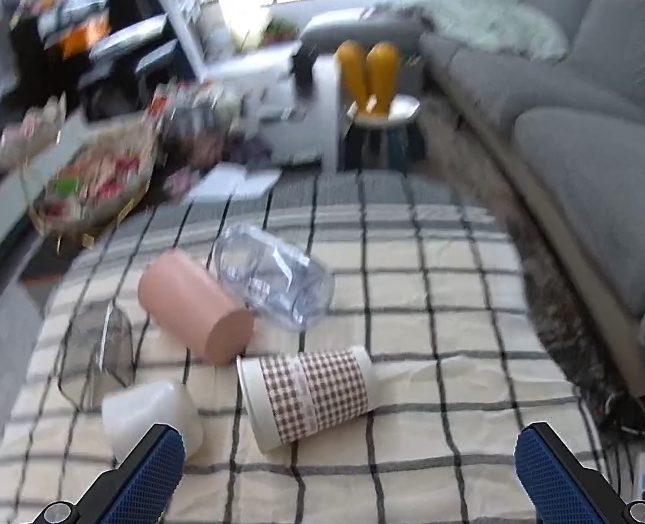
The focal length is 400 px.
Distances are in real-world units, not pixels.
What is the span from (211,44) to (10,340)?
13.353 ft

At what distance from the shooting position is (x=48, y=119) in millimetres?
568

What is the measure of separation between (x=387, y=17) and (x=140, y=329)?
8.283 feet

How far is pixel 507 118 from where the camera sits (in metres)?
1.068

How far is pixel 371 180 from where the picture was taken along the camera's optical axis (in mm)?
544

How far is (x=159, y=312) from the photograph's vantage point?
352 mm

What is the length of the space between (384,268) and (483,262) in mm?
107

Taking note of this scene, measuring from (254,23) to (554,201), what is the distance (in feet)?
14.189

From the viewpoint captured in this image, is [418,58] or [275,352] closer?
[275,352]

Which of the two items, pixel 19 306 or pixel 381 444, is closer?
pixel 381 444

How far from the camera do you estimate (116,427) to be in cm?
24.6

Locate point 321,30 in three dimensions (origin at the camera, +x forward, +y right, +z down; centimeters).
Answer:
(221.1, -2.7, -145.0)

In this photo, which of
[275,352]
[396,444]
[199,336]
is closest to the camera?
[396,444]

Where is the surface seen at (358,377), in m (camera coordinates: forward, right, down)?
(0.272, 0.025, 0.080)

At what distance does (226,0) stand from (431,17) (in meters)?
3.022

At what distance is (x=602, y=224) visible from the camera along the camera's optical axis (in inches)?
24.71

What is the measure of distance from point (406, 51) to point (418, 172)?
1.105 m

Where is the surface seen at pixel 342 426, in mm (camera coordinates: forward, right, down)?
(294, 15, 127)

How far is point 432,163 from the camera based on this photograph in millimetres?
1564

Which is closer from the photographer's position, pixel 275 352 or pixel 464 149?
pixel 275 352

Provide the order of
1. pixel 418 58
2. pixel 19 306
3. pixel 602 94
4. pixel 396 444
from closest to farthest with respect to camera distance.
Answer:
pixel 396 444 < pixel 602 94 < pixel 19 306 < pixel 418 58

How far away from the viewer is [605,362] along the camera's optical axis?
0.781m

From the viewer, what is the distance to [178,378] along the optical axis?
0.349 m
